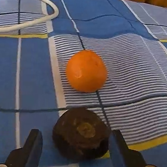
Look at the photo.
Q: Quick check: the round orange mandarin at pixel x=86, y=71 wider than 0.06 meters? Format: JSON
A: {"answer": false}
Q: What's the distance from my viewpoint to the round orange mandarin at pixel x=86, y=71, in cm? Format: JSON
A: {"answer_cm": 15.7}
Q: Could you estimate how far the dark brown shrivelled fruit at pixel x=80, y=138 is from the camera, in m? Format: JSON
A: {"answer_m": 0.119}
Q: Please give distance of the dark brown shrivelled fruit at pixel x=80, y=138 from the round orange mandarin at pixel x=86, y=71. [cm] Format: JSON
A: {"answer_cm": 6.1}
